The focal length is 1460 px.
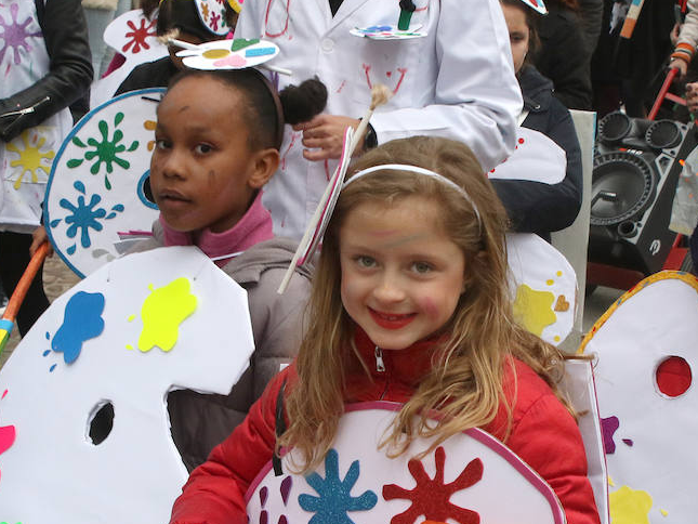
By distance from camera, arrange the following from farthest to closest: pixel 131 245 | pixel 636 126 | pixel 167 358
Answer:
pixel 636 126 > pixel 131 245 > pixel 167 358

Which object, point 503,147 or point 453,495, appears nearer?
point 453,495

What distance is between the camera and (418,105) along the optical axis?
3.06 m

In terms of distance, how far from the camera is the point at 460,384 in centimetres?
190

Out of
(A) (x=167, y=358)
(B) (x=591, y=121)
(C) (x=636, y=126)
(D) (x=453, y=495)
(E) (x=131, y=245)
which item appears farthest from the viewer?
(C) (x=636, y=126)

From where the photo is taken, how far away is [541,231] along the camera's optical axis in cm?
384

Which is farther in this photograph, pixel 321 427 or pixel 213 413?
pixel 213 413

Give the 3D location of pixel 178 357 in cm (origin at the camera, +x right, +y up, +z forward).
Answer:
(-27, -15, 232)

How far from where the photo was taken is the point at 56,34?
4.80 m

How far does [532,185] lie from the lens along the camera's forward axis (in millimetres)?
3818

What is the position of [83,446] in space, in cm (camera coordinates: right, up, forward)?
(-42, -29, 234)

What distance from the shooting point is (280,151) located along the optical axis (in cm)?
283

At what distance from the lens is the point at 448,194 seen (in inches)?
77.3

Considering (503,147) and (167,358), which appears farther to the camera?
(503,147)

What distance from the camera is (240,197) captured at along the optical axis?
2.62 metres

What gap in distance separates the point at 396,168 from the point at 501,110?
1.10 meters

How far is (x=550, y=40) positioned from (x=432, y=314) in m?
3.37

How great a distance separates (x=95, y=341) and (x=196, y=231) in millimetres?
297

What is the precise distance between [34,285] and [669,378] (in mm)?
2754

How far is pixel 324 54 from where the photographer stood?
120 inches

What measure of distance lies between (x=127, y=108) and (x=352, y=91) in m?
0.52

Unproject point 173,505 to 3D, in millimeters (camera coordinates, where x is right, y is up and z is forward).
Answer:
(-254, -353, 2141)

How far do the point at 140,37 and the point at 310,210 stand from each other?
179 cm
